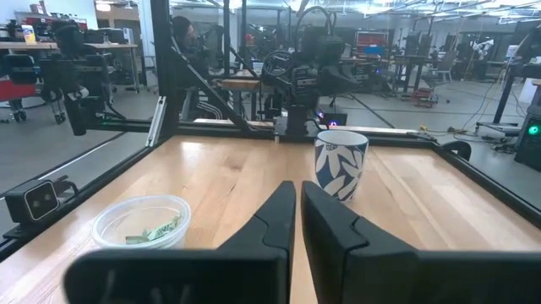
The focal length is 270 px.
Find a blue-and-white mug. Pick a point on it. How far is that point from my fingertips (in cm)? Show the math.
Where the fingertips would meet: pixel (296, 198), depth ~ 10.9 cm
Blue-and-white mug: pixel (347, 153), depth ~ 42.0 cm
Forward = object depth - fingertip depth = 42.0 - 10.9 = 31.1 cm
Right of the fingertips ~ 10.8 cm
Down from the fingertips ~ -1.7 cm
Total distance = sqrt(forward**2 + right**2 + down**2) = sqrt(31.1**2 + 10.8**2 + (-1.7)**2) = 33.0 cm
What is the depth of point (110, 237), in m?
0.321
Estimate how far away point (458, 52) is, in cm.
468.5
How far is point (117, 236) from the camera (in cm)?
33.6
